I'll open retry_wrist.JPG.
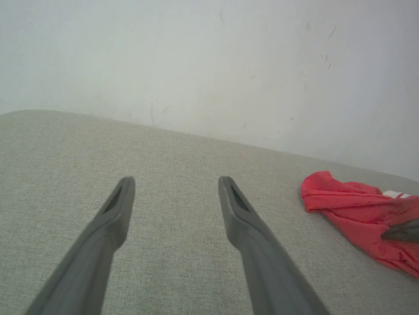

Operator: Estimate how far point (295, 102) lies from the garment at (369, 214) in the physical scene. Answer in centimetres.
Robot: Around 39.2 centimeters.
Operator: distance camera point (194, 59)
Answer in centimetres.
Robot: Around 50.9 centimeters.
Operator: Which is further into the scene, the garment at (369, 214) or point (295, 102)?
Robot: Point (295, 102).
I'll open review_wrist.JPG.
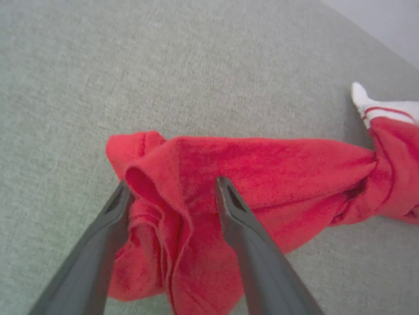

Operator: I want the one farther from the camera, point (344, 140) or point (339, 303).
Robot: Point (344, 140).
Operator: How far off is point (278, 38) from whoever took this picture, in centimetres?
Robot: Around 21.0 centimeters.
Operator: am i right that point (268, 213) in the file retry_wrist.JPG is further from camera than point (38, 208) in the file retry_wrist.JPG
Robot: Yes.
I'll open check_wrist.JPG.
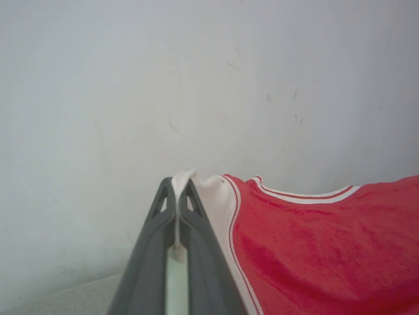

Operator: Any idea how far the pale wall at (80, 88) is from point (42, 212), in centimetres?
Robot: Around 24.4 centimeters.
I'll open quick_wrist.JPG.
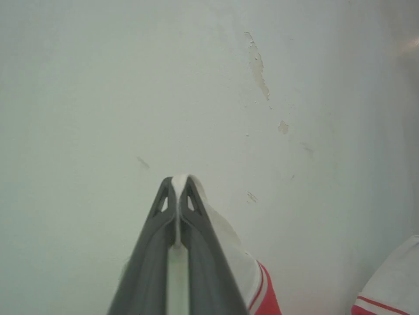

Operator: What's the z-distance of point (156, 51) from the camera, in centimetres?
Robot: Around 20.5 centimeters.
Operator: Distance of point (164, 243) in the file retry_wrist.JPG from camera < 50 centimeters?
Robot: Yes.
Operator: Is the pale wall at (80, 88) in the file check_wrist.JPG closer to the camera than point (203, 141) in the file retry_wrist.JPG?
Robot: Yes.
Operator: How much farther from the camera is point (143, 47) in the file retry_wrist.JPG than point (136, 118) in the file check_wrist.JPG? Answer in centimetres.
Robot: 13.2 centimeters.
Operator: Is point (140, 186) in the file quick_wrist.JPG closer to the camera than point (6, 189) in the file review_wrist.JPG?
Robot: No.
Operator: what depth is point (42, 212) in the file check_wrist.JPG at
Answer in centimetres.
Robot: Around 36.1 centimeters.
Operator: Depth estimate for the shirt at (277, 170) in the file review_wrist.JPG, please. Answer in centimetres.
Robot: Around 13.0 centimeters.
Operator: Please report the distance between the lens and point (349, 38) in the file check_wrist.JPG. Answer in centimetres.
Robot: Around 41.3 centimeters.
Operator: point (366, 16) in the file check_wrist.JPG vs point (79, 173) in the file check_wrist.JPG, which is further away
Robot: Point (366, 16) in the file check_wrist.JPG.
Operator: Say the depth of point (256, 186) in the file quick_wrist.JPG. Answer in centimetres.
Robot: Around 24.5 centimeters.
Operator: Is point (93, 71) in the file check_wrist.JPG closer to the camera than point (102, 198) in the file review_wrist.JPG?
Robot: No.
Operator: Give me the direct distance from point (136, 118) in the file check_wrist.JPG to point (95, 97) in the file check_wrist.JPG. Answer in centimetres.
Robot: Around 6.8 centimeters.
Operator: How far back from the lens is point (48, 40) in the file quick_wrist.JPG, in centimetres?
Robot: Around 15.6 centimeters.
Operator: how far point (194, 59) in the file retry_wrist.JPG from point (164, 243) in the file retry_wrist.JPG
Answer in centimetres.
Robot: Around 43.9 centimeters.
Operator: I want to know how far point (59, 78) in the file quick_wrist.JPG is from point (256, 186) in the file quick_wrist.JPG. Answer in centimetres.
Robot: Around 21.3 centimeters.
